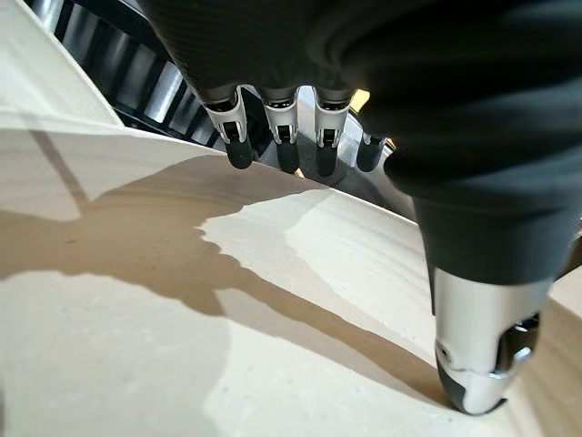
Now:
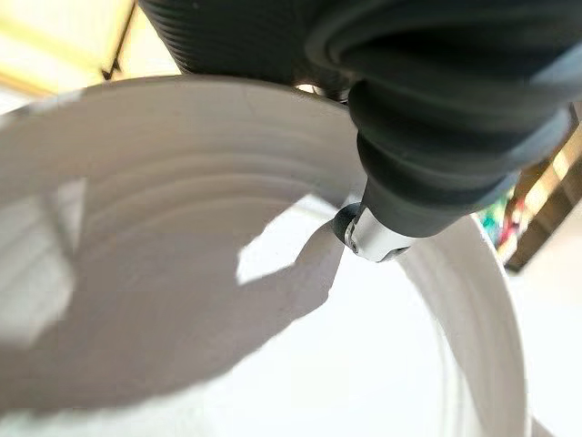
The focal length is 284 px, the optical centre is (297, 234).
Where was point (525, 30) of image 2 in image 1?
on the gripper
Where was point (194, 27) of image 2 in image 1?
on the gripper
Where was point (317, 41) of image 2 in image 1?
on the gripper
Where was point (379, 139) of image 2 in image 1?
on the gripper
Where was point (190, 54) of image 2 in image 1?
on the gripper
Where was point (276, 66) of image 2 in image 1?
on the gripper
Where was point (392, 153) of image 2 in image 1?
on the gripper
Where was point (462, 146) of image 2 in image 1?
on the gripper
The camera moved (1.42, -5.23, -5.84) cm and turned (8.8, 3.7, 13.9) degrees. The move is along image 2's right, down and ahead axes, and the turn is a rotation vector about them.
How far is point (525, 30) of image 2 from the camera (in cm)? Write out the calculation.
In image 1: it moves with the camera, so can't triangulate
Depth by eye: about 4.6 cm
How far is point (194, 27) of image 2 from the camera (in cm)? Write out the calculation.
In image 1: it moves with the camera, so can't triangulate
Depth by eye: about 9.1 cm
